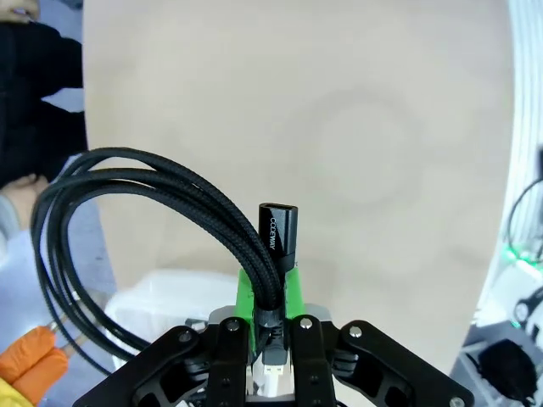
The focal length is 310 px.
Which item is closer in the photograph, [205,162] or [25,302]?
[205,162]

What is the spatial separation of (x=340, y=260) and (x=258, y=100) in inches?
9.19

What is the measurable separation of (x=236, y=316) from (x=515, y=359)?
6.845 ft

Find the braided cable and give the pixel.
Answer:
(148, 175)

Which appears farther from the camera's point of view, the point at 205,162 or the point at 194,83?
the point at 205,162

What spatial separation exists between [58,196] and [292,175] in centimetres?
28.0

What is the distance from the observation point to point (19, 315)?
1624mm

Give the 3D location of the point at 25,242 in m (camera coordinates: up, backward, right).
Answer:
(-0.196, -1.416, -1.459)

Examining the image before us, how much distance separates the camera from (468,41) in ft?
0.997

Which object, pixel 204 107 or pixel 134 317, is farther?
pixel 134 317

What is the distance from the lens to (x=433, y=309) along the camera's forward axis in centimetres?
43.7

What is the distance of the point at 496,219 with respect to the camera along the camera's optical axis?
1.266ft

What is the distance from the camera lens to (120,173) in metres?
0.113

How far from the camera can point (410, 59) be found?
319mm

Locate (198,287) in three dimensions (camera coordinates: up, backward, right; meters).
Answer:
(-0.095, -0.357, -0.088)

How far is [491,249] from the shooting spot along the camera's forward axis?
0.403m

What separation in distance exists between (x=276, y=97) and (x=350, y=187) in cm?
14.3

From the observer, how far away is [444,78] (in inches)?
12.75
